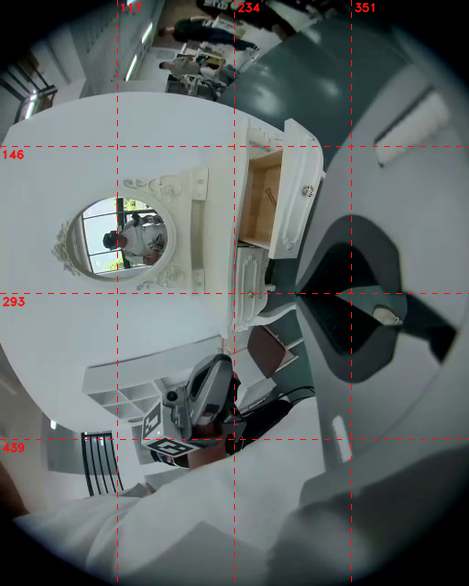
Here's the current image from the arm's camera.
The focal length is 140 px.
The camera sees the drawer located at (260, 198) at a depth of 508 mm.
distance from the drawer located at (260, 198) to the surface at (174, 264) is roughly 625 mm
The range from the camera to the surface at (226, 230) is 529 mm.
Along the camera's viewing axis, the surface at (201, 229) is 745 mm out.
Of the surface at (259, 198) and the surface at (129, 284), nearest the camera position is the surface at (259, 198).
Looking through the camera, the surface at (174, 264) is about 837 mm away.
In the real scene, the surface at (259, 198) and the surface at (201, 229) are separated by 373 mm, point to point.
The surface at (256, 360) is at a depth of 1150 mm.
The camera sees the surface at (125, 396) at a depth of 871 mm.
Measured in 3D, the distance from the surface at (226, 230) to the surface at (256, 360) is 1078 mm.
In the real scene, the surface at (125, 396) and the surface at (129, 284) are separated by 1033 mm, point to point.
